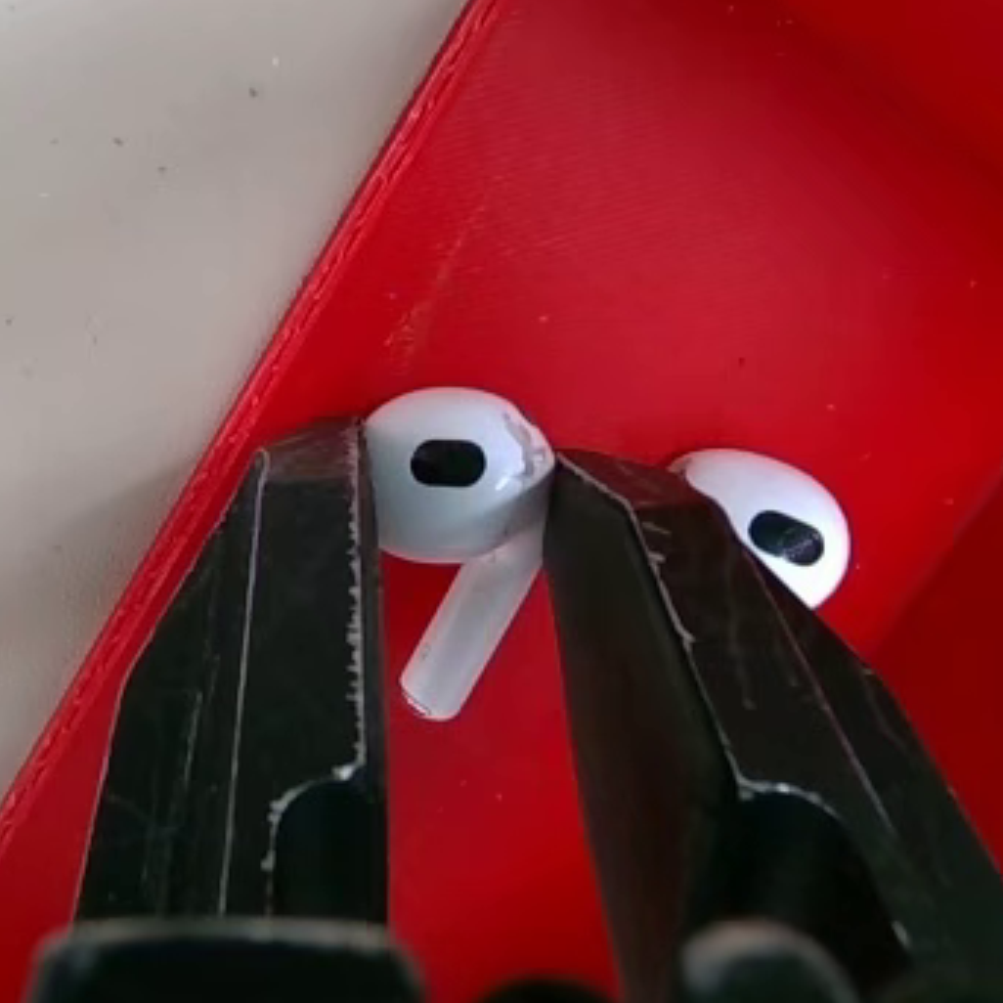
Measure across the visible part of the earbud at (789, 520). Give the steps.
True span ≈ 1.6 cm
Edges: (717, 449), (844, 575)
Span in pixels = √((844 − 717)² + (575 − 449)²) = 179 px
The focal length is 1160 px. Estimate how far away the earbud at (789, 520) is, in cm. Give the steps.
Distance from the camera = focal length × true span ÷ span in pixels = 1160 × 1.6 ÷ 179 = 10.4 cm
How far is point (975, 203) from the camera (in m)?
0.107
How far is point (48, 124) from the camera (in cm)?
9.6
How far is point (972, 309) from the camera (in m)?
0.110
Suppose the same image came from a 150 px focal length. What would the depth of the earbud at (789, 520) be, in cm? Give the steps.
Distance from the camera = focal length × true span ÷ span in pixels = 150 × 1.6 ÷ 179 = 1.3 cm
